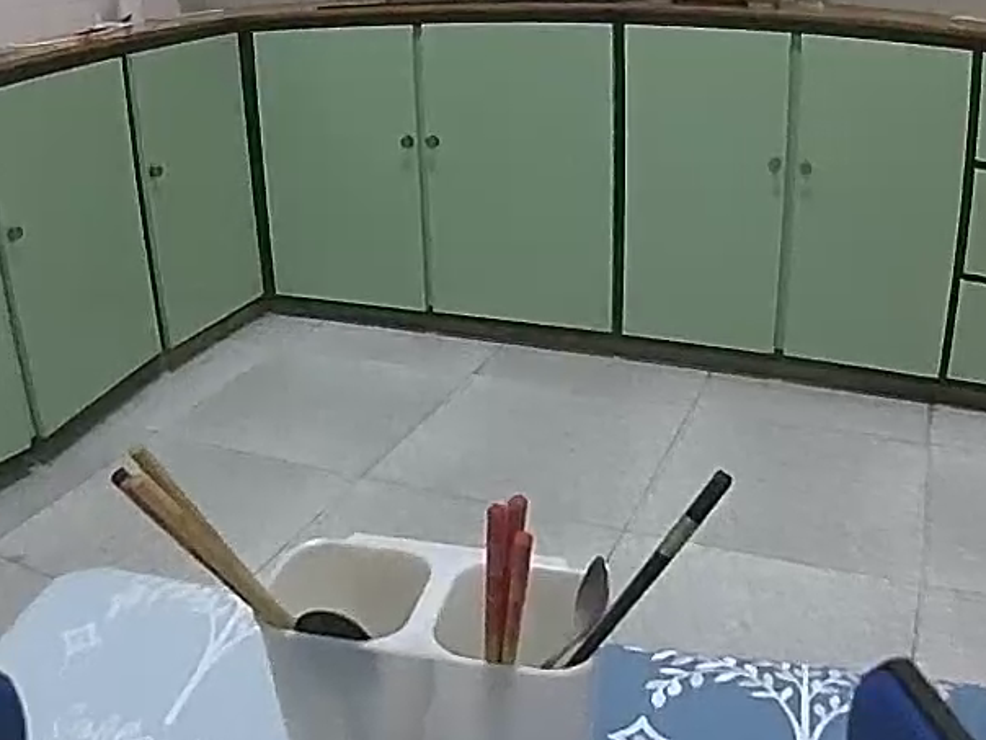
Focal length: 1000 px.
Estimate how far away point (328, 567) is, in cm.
47.0
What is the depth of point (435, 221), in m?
2.324
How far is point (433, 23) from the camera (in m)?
2.120
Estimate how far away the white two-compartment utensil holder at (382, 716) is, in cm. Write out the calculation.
True size ≈ 14.2 cm
Opposite edges: (269, 662), (590, 710)
Size in pixels = √((590 - 269)² + (710 - 662)²) = 325 px
Distance from the camera = focal length × true size / size in pixels = 1000 × 14.2 / 325 = 43.7 cm
